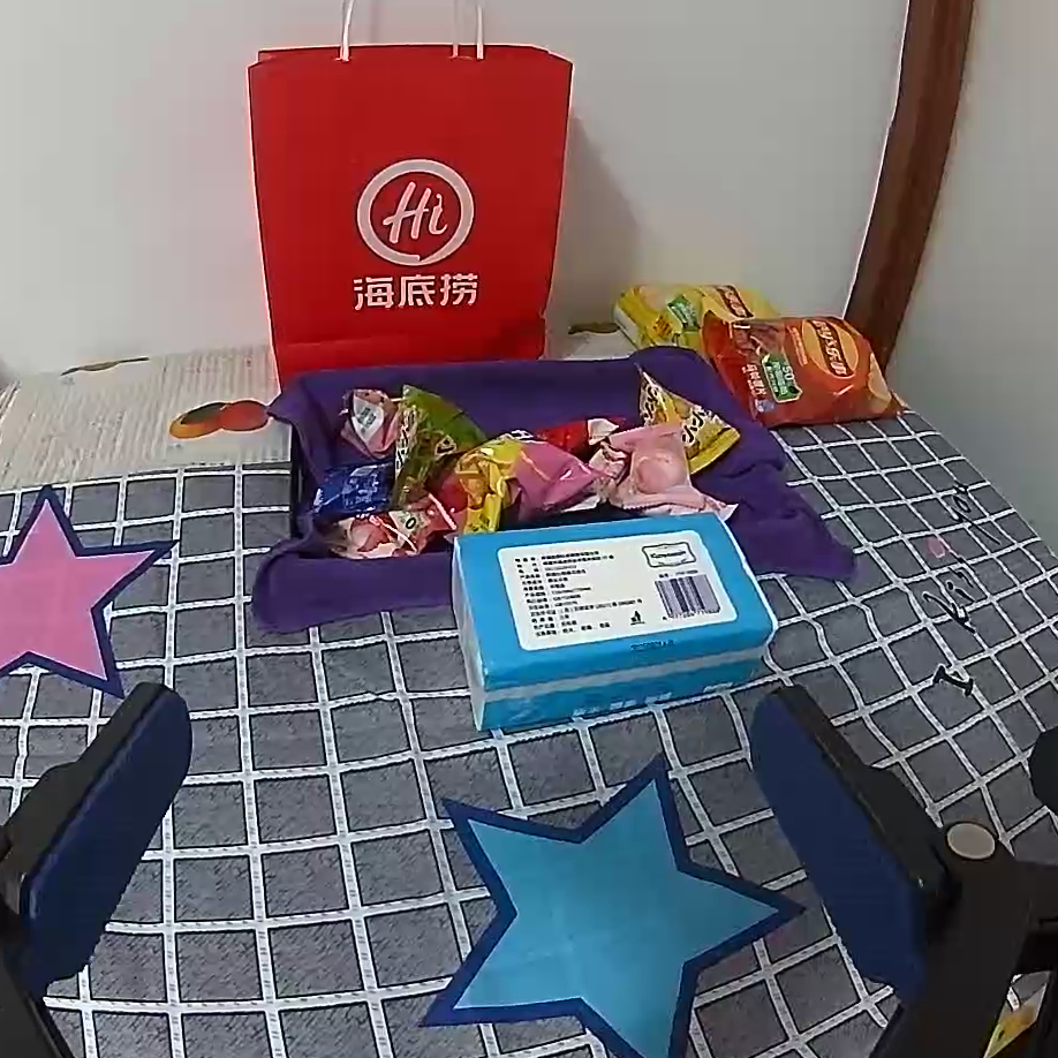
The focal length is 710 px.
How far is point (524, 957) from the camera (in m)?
0.251
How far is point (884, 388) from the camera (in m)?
0.579
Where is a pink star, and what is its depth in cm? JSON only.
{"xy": [31, 605], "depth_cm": 38.0}
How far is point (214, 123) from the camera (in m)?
0.505
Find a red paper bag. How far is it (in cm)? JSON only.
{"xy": [409, 173], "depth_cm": 46.2}
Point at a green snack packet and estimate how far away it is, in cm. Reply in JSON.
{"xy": [435, 433], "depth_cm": 42.1}
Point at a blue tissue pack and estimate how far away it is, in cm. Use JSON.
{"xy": [575, 620], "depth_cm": 33.3}
